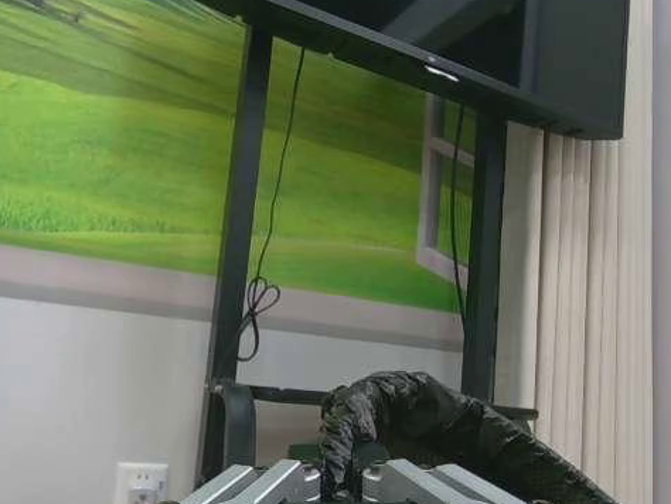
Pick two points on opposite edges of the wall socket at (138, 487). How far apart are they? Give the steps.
True size ≈ 8.3 cm
Edges: (114, 487), (165, 489)
Size in the image = sqrt((165 - 114)^2 + (489 - 487)^2) = 51 px
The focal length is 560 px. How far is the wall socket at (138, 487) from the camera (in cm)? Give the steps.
Depth = focal length * true size / size in the image = 560 * 8.3 / 51 = 91.1 cm
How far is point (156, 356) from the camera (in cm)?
97.5
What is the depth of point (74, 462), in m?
0.915
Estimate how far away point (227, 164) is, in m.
1.042
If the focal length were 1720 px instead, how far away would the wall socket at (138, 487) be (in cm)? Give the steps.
Depth = focal length * true size / size in the image = 1720 * 8.3 / 51 = 279.9 cm
